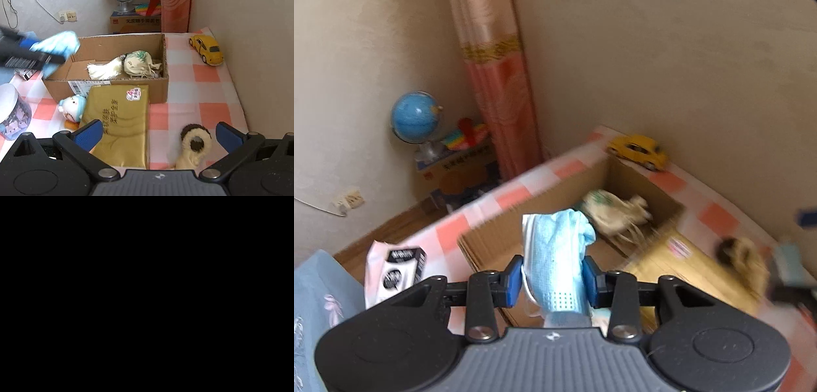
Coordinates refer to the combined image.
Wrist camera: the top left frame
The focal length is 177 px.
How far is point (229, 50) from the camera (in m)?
0.39
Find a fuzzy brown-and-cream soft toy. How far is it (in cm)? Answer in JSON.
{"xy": [195, 144], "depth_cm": 23.9}
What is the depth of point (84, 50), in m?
0.38
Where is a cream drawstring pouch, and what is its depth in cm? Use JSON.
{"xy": [140, 61], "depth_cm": 35.3}
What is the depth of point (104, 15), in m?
1.25
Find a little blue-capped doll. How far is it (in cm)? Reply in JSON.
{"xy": [72, 108], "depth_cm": 25.9}
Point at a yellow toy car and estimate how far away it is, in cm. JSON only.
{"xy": [207, 49], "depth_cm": 39.2}
